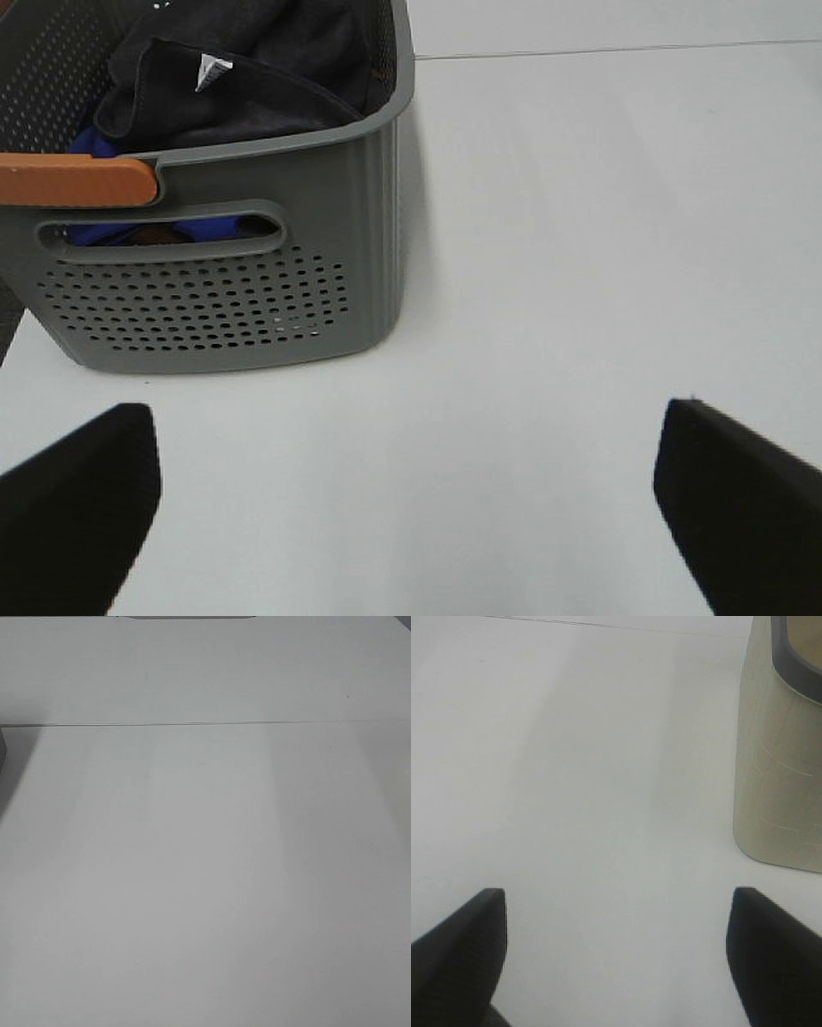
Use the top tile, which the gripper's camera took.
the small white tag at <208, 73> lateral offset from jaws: Left 0.134 meters
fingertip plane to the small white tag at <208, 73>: 0.370 meters
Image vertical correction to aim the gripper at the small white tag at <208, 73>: Up
